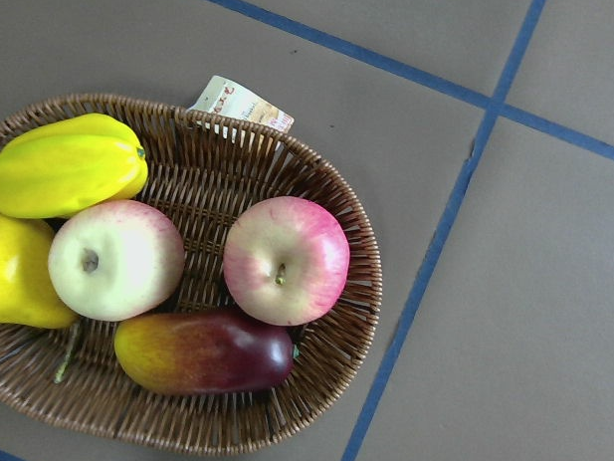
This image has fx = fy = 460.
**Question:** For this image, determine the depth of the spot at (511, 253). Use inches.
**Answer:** 13.8in

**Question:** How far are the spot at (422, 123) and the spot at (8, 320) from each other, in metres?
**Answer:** 0.321m

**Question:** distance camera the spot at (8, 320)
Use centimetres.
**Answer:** 30.0cm

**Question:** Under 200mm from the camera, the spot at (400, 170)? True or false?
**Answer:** false

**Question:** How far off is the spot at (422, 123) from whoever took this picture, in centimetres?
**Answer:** 35.2cm

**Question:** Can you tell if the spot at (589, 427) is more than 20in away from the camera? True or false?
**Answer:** false

